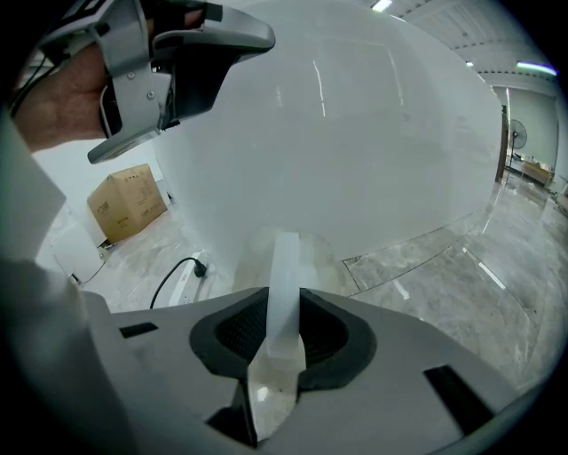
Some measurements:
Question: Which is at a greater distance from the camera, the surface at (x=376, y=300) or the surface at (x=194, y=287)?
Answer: The surface at (x=194, y=287) sits farther back.

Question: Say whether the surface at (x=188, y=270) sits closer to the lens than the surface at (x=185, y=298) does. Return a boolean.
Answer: false

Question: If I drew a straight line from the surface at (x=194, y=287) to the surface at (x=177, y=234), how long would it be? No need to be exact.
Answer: That's roughly 58 cm.

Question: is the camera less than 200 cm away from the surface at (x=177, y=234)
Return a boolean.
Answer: true

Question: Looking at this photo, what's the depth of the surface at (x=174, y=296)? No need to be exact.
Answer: Estimated at 26 cm.

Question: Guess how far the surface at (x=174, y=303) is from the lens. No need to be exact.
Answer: It's about 25 cm away.

